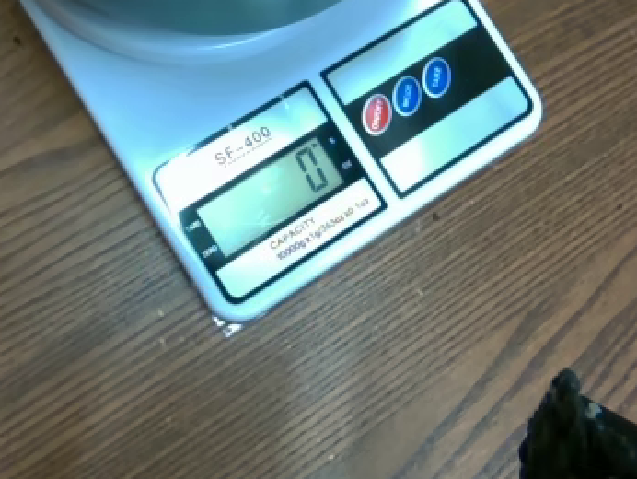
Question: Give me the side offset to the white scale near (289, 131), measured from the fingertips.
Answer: In the left-right direction, the white scale near (289, 131) is displaced from the claw by 12 mm right.

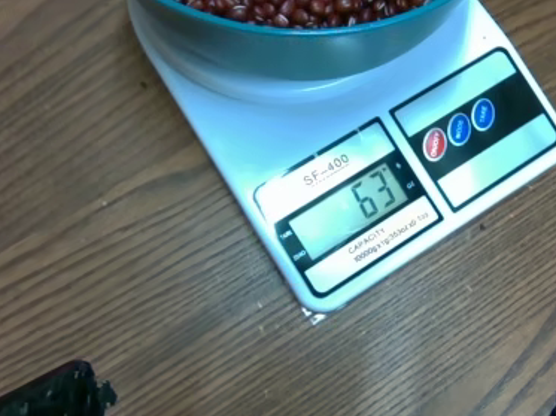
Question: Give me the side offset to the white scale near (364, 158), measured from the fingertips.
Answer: In the left-right direction, the white scale near (364, 158) is displaced from the claw by 12 mm right.

